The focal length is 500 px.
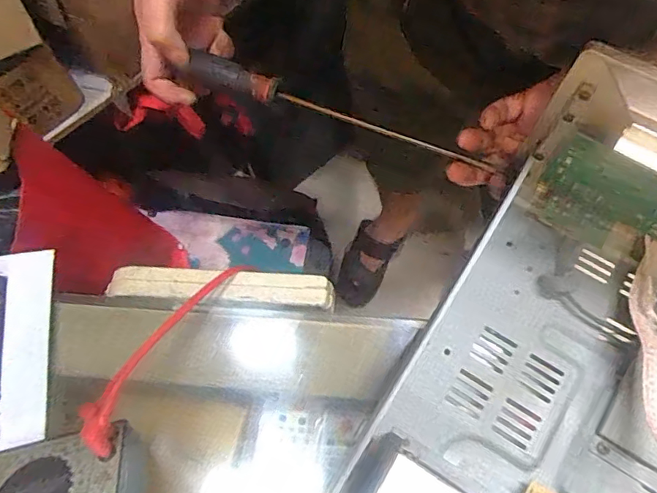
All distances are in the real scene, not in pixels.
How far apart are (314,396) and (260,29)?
772 millimetres

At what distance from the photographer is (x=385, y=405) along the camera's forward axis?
0.936 feet

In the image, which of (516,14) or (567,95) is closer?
(567,95)

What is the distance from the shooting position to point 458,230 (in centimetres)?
132.9

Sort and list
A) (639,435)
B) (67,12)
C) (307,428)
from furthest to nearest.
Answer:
(67,12) > (307,428) > (639,435)

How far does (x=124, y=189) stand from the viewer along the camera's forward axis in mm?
1082

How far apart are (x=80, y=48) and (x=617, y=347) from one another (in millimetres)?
752

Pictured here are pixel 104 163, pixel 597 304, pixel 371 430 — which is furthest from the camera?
pixel 104 163

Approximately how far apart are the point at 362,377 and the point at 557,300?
21.5cm

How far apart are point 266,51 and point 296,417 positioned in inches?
30.04

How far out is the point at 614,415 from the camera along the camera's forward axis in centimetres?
32.6

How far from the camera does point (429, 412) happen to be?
337 mm

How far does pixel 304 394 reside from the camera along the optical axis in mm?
491

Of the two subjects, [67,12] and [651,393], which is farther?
[67,12]

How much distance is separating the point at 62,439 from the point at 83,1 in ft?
1.90

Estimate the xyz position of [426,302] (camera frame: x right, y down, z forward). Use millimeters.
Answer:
(265, 151, 1341)

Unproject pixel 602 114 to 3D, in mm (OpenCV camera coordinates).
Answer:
(151, -73, 274)

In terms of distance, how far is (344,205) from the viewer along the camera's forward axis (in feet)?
4.60

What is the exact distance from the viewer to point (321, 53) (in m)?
1.05

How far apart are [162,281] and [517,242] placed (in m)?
0.28

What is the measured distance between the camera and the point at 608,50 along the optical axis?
246 mm

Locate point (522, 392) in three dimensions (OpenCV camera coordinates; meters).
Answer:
(0.132, 0.099, 0.339)

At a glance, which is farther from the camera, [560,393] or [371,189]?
[371,189]
